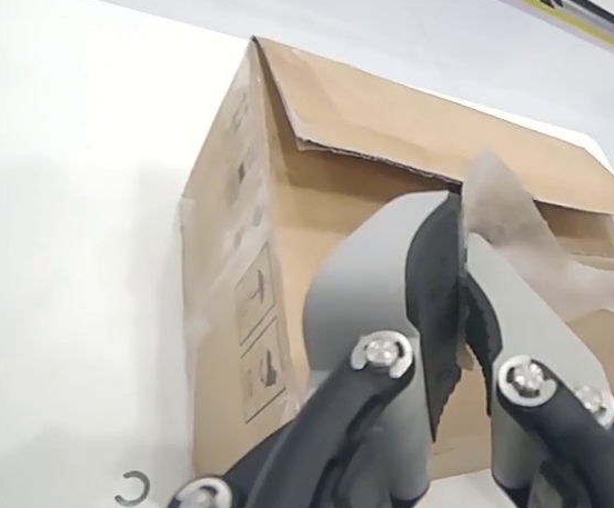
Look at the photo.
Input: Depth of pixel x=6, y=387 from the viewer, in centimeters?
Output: 33.8
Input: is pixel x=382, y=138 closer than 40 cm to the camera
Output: yep
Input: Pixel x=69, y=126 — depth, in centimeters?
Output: 44.1
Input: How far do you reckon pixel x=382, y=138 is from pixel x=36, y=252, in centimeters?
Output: 23.7
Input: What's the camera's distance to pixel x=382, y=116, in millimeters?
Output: 308
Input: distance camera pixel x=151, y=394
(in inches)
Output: 14.3
